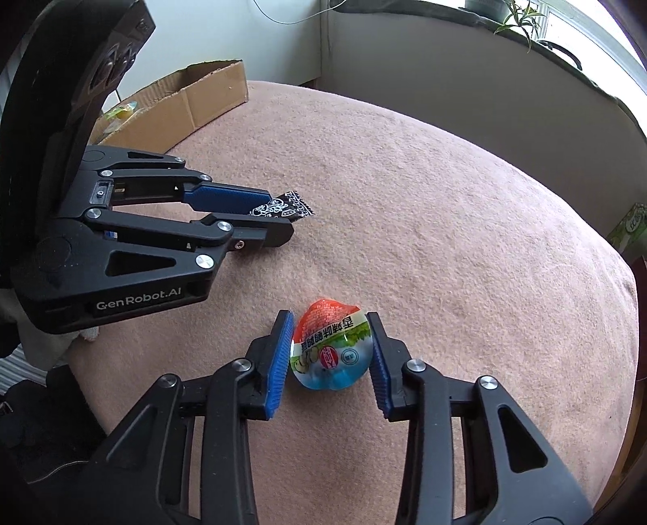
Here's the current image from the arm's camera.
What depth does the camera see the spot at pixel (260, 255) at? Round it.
6 inches

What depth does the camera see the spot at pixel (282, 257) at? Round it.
6 inches

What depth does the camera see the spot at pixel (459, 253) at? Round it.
6 inches

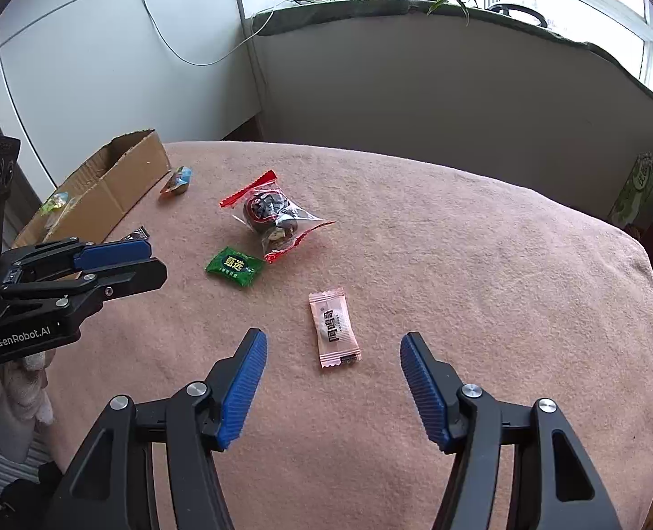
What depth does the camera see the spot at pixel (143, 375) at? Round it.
6 inches

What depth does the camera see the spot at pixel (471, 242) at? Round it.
7 inches

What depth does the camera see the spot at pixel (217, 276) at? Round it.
8 inches

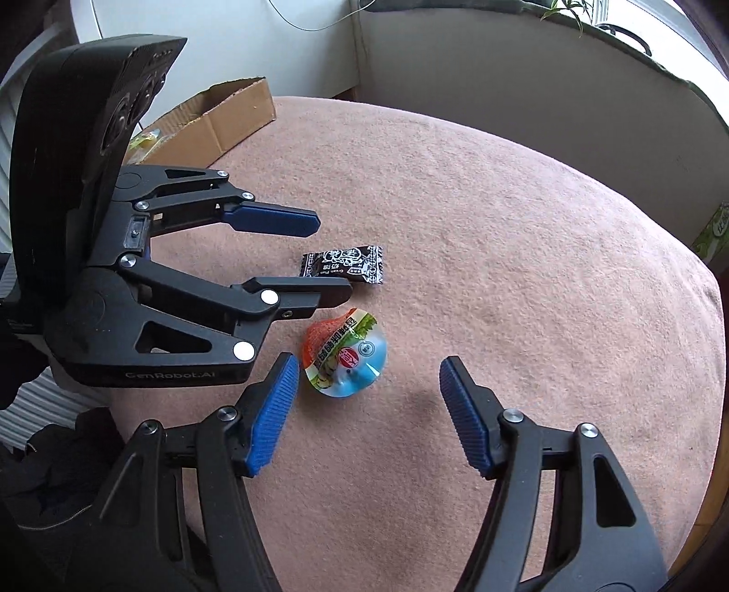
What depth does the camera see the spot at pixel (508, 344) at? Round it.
5 inches

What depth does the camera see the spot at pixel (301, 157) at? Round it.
10 inches

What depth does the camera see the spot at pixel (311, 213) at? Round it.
6 inches

